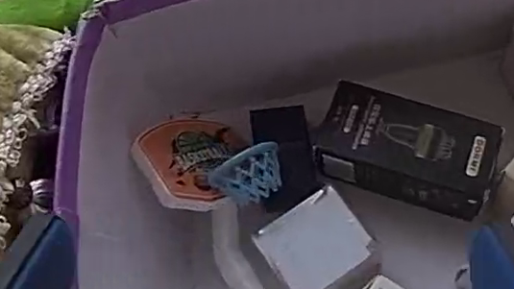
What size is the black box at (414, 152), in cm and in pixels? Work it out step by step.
True size: about 8.2 cm
Edges: (322, 124), (493, 176)
Size in the image = sqrt((493 - 322)^2 + (176 - 124)^2) = 179 px
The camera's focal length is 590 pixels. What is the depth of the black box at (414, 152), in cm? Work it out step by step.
Distance from the camera = focal length * true size / size in the image = 590 * 8.2 / 179 = 27.0 cm
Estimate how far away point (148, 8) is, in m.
0.237
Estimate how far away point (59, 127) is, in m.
0.220
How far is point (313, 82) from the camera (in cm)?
30.9
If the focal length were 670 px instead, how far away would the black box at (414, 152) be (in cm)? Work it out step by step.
Distance from the camera = focal length * true size / size in the image = 670 * 8.2 / 179 = 30.7 cm
